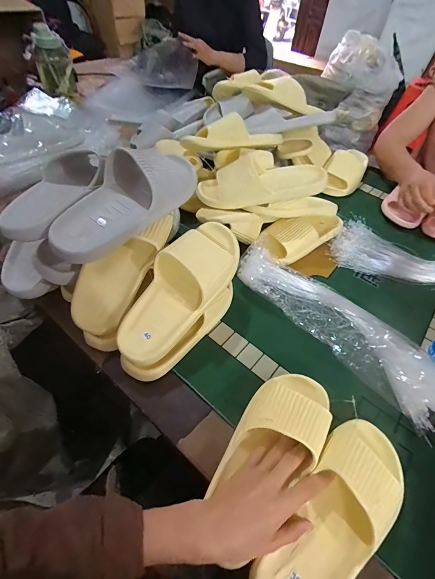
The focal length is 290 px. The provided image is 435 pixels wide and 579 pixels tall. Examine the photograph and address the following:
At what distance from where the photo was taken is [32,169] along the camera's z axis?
0.79 metres

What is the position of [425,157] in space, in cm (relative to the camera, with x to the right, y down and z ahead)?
(68.0, -43.1, 95.7)

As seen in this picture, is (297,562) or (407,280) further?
(407,280)

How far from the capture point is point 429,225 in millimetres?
742

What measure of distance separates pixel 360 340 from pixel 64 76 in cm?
130.0

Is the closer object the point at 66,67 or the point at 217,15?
the point at 66,67

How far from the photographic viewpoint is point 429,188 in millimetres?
699

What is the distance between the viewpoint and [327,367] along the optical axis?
1.614 feet

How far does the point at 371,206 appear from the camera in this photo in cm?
82.1

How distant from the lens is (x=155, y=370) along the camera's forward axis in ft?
1.43

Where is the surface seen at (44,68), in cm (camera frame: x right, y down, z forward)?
(-63.0, -80.8, 106.9)

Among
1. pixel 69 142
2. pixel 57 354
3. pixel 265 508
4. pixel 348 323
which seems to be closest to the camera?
pixel 265 508

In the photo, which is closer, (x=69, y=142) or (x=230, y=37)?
(x=69, y=142)

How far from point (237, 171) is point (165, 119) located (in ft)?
1.66

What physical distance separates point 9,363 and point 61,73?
1112 millimetres

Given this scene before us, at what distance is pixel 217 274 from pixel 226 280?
2.1 cm

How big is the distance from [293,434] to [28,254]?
0.48 meters

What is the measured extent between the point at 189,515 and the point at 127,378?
0.673ft

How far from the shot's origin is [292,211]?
64.4cm

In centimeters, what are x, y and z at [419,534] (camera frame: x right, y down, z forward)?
(24.3, 29.5, 35.2)

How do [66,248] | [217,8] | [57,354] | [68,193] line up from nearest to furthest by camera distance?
[66,248], [68,193], [57,354], [217,8]

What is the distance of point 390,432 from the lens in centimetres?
43.1

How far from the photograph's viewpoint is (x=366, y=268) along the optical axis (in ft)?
2.12
